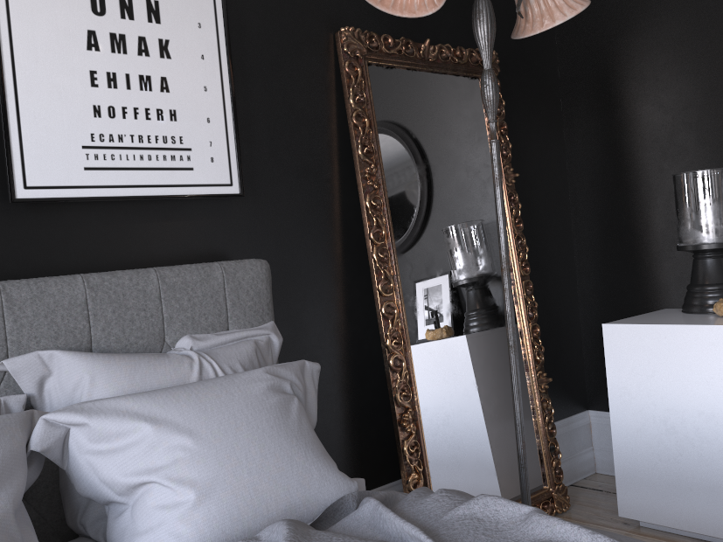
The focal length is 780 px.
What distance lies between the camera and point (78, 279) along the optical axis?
2.24m

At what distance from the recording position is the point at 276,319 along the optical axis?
113 inches

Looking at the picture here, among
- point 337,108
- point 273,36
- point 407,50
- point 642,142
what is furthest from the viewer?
point 642,142

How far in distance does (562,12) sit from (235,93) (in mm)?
1235

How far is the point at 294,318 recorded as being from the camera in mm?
2922

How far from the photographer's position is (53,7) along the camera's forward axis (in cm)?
232

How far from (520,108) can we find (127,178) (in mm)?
2190

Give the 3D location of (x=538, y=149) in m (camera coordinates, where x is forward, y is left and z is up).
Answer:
(4.00, -0.92, 0.63)

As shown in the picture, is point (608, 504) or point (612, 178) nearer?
point (608, 504)

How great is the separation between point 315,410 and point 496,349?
4.47 ft

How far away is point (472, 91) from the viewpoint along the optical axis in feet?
11.8

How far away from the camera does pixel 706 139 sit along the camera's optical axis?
3590 millimetres

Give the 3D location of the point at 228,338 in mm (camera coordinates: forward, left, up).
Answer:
(2471, 423, -216)

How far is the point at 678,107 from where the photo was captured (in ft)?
12.1

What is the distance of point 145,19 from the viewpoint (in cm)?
251

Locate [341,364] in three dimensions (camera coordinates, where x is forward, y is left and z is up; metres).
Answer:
(3.06, 0.08, -0.37)

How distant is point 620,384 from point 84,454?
90.1 inches

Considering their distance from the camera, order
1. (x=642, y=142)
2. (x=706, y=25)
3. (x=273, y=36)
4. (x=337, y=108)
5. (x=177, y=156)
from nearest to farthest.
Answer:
1. (x=177, y=156)
2. (x=273, y=36)
3. (x=337, y=108)
4. (x=706, y=25)
5. (x=642, y=142)

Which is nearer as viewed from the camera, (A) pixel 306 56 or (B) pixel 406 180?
(A) pixel 306 56

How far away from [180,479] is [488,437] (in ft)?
6.17

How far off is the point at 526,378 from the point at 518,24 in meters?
1.58

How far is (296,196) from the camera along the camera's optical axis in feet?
9.69

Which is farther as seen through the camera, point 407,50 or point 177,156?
point 407,50
